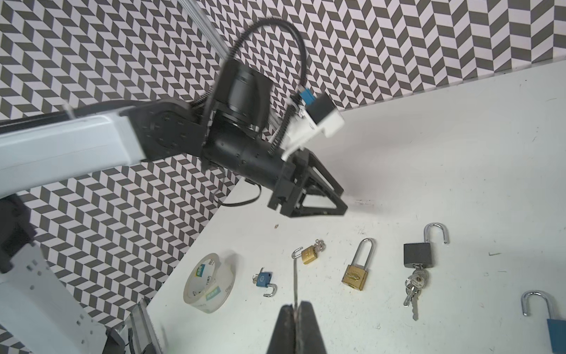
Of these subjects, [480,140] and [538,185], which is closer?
[538,185]

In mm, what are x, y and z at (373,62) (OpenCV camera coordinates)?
(214, -249, 553)

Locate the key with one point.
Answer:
(297,285)

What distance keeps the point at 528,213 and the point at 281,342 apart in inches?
13.13

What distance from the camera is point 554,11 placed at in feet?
1.133

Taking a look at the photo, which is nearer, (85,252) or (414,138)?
(414,138)

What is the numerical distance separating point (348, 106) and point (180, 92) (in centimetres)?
53.9

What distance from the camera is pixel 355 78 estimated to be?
0.611 m

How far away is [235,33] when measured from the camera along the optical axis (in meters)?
0.742

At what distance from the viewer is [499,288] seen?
22.9 centimetres

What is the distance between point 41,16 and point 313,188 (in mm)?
759

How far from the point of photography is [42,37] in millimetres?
582

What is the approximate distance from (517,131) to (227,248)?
22.97 inches

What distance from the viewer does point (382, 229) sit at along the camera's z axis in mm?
353

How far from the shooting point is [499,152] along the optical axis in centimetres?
32.1

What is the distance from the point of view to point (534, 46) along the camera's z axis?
38.2 cm

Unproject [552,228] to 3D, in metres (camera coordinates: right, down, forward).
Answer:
(0.280, 0.049, 0.233)

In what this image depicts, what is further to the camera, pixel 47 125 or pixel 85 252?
pixel 85 252
